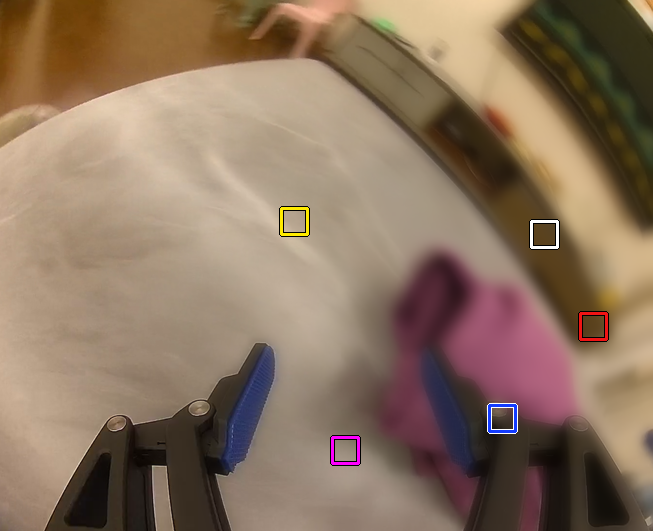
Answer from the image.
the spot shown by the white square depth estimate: 113 cm.
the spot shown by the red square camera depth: 116 cm.
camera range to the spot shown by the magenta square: 17 cm.
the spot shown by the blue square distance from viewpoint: 6 cm.
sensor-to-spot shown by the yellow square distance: 23 cm.
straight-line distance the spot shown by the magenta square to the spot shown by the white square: 143 cm.
